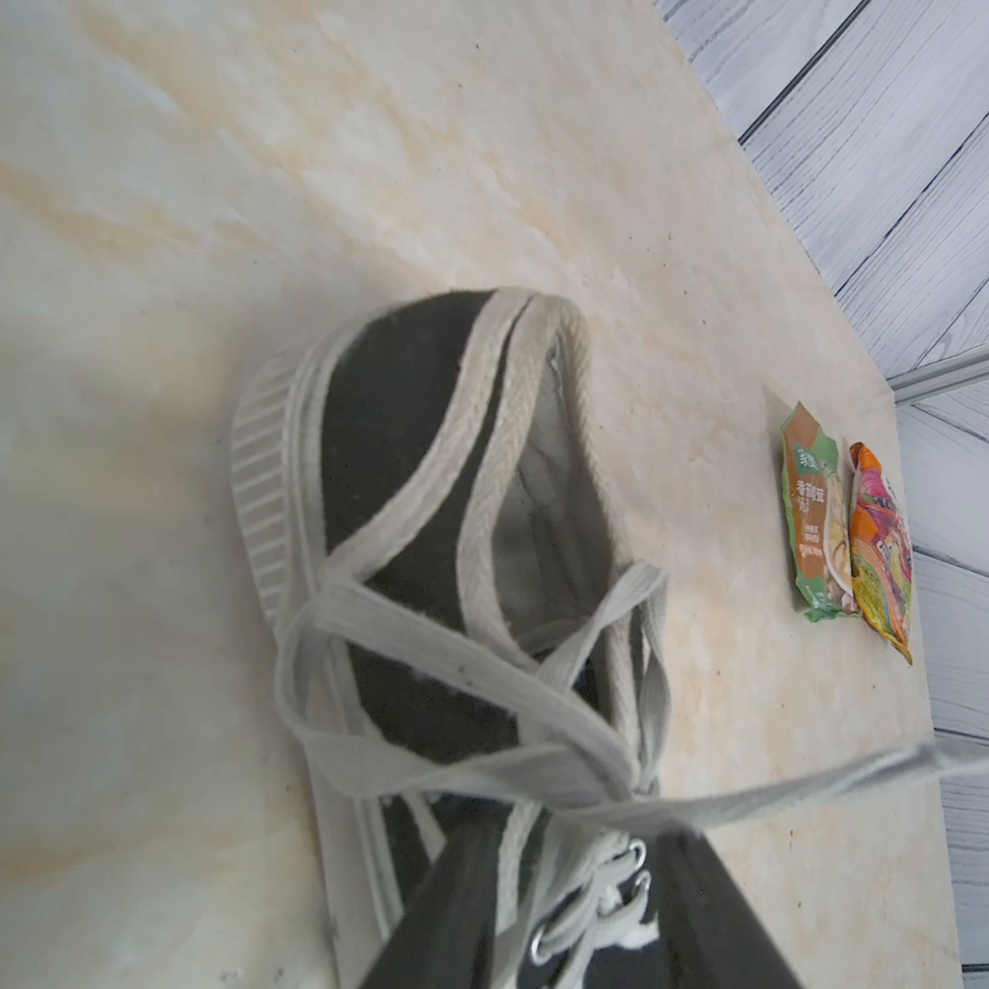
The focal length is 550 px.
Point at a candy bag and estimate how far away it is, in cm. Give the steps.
Pixel: (880, 537)
Opposite edges: (875, 456), (886, 639)
Size in pixels = √((886 − 875)² + (639 − 456)²) = 183 px
Physical size ≈ 15.4 cm
Depth = focal length × physical size ÷ size in pixels = 550 × 15.4 ÷ 183 = 46.3 cm
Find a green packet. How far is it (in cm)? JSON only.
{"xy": [814, 489], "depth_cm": 41.2}
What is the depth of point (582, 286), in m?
0.26
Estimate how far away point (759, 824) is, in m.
0.30
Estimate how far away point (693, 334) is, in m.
0.34
